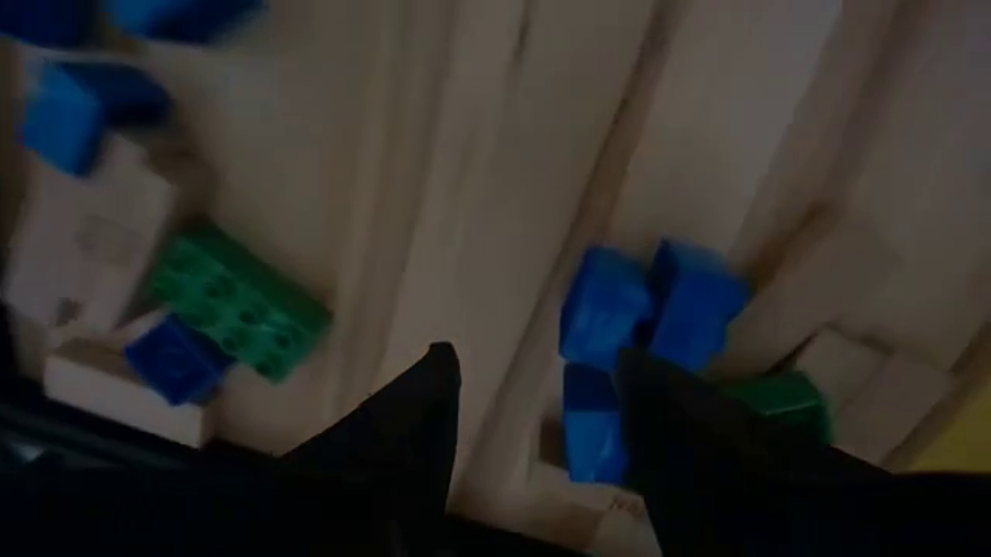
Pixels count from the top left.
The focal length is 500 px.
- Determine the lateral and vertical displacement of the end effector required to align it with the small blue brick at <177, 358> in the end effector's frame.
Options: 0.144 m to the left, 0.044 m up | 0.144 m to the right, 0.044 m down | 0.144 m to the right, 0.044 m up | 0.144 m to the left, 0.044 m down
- 0.144 m to the left, 0.044 m down
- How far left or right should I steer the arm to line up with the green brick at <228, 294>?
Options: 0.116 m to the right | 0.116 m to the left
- 0.116 m to the left
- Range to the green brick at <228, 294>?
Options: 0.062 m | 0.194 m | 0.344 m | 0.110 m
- 0.194 m
